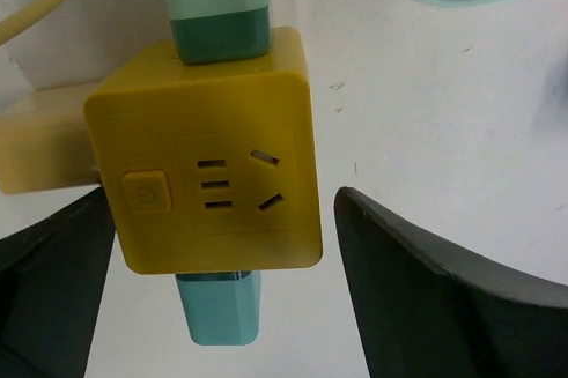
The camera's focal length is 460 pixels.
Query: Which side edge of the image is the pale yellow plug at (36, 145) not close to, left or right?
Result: Right.
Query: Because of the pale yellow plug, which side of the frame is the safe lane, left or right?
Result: Right.
